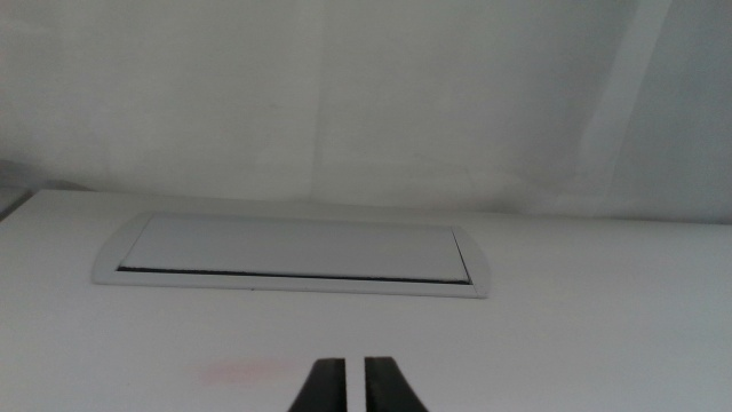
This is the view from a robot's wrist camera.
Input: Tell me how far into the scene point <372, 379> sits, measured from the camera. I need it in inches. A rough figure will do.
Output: 4 inches, roughly.
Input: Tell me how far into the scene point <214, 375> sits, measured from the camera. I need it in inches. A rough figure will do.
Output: 13 inches, roughly.
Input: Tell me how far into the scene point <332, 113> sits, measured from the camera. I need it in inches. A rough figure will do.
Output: 20 inches, roughly.
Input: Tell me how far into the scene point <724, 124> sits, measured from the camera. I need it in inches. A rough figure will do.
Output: 22 inches, roughly.
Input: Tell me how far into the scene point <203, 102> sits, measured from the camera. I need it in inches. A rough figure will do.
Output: 20 inches, roughly.
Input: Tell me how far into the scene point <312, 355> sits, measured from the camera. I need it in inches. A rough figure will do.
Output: 14 inches, roughly.
